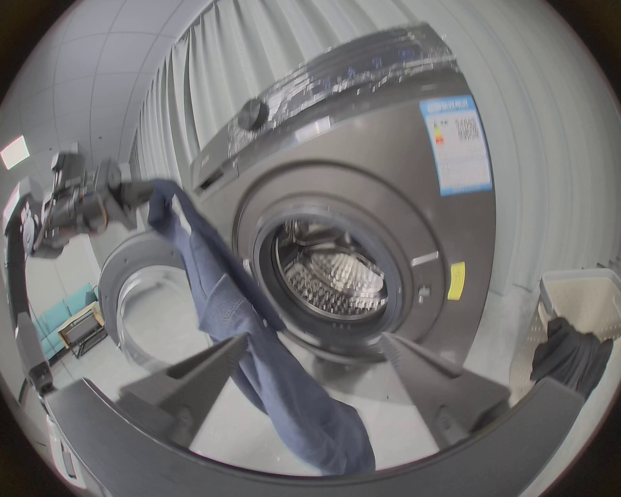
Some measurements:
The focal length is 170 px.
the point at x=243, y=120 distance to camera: 22.9 centimetres
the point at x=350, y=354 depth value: 35.3 centimetres
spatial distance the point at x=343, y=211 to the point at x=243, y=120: 22.8 centimetres
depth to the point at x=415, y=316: 23.9 centimetres
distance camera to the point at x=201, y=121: 93.4 centimetres
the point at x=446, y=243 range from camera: 17.8 centimetres
